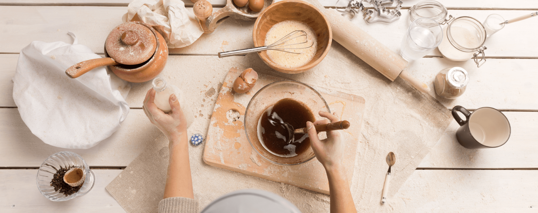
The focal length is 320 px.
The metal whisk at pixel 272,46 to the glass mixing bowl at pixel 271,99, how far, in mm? about 126 millimeters
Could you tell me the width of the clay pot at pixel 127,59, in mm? about 124 millimeters
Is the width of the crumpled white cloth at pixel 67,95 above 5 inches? yes
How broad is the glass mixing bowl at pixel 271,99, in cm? about 18.2 centimeters
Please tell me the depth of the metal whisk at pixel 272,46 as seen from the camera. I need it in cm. about 72.6 centimeters
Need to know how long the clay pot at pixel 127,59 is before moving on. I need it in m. about 0.217 meters
